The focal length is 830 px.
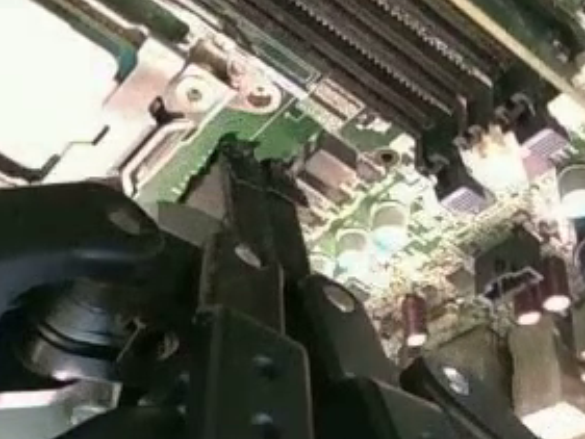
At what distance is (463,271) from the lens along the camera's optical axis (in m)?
0.212

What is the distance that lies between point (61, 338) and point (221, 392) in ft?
0.101

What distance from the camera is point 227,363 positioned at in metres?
0.087

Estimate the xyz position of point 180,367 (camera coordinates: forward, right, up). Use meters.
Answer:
(0.094, -0.013, -0.017)

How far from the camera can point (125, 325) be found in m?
0.107

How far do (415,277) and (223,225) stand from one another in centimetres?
9.7

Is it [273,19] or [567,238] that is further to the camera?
[567,238]

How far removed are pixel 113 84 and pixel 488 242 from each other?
95 millimetres

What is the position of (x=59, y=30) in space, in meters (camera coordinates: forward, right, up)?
(0.161, -0.047, 0.038)

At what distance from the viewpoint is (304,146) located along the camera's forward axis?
18.5 cm

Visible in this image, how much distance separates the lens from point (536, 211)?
0.639 ft

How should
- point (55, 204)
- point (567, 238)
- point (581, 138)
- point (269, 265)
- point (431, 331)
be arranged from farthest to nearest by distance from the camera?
point (431, 331), point (567, 238), point (581, 138), point (269, 265), point (55, 204)

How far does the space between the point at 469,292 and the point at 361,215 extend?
39 millimetres

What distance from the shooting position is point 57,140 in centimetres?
18.3

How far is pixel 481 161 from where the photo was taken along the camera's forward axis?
163mm

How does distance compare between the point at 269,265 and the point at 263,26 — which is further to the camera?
the point at 263,26

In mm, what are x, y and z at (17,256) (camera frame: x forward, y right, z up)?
(90, -31, -4)

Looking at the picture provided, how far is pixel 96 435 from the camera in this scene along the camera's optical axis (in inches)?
3.04

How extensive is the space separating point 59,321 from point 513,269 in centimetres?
12.5

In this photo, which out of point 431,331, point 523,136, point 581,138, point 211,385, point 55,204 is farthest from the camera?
point 431,331

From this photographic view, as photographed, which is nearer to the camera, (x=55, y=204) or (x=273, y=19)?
(x=55, y=204)

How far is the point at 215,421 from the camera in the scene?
0.255ft

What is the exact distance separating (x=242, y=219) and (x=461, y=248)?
8.8 centimetres
